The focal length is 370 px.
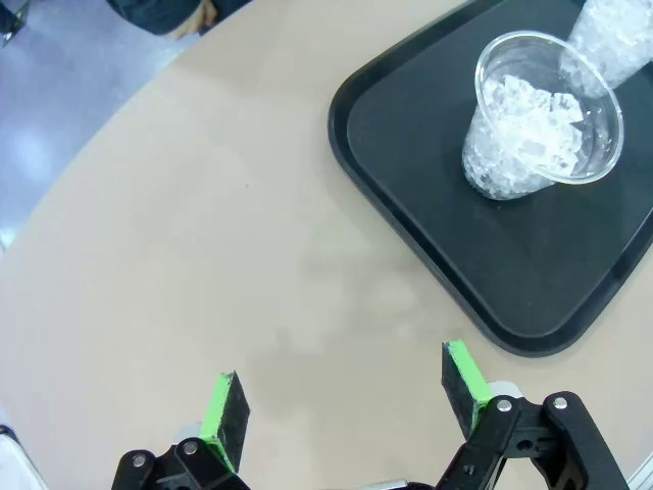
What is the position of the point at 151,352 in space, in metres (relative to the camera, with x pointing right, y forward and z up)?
(-0.146, 0.276, -0.085)

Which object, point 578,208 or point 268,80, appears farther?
point 268,80

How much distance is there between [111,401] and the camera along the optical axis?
275 mm

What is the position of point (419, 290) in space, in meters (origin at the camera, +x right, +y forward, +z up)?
(0.066, 0.259, -0.028)

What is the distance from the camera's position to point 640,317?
0.233m

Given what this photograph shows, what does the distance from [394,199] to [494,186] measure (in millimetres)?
74

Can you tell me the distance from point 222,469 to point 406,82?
291 mm

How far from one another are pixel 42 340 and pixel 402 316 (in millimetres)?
351

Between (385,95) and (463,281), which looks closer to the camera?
(463,281)

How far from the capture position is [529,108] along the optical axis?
0.185 m

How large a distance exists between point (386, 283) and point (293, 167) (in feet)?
0.368

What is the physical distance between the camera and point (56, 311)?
0.960 ft

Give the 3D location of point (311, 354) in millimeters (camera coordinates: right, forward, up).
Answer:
(-11, 262, -76)

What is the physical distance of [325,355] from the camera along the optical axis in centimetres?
26.1

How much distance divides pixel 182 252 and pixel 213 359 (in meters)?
0.089

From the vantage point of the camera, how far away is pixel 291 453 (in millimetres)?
255

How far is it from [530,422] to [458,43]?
0.998 feet

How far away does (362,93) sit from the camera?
278mm

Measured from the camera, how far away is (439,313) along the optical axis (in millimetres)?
255

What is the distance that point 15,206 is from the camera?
138.5cm
